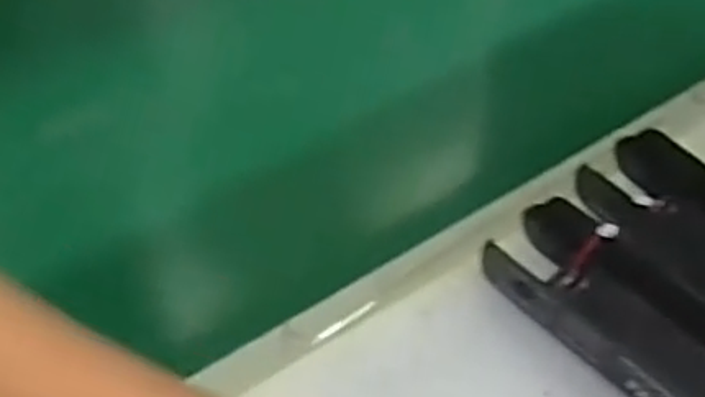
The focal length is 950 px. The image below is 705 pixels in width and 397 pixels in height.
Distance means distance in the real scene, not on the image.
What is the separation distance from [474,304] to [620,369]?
2.44 inches

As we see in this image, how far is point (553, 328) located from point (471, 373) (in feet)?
0.129

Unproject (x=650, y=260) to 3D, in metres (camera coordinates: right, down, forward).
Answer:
(0.126, 0.026, 0.416)

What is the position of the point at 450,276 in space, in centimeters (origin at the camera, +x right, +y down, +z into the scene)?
(4.1, 3.3, 40.6)

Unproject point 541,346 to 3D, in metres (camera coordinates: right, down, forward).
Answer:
(0.076, 0.060, 0.394)

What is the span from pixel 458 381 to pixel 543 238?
0.077 m

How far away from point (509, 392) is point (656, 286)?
8.0 centimetres

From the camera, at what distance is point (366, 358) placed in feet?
1.239

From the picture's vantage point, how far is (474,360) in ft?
1.267

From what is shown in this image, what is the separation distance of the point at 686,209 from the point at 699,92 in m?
0.102

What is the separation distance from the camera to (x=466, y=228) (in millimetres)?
431

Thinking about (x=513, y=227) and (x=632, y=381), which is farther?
(x=513, y=227)

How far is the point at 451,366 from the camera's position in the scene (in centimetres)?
38.3

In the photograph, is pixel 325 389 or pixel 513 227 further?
pixel 513 227

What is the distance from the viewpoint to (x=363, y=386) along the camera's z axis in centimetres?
37.0

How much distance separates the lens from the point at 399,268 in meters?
0.419

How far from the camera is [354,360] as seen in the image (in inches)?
14.80

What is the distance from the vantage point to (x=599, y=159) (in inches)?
17.98

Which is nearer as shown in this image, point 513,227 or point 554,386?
point 554,386

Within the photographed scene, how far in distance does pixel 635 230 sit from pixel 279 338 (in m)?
0.164

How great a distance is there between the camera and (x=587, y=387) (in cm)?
38.5
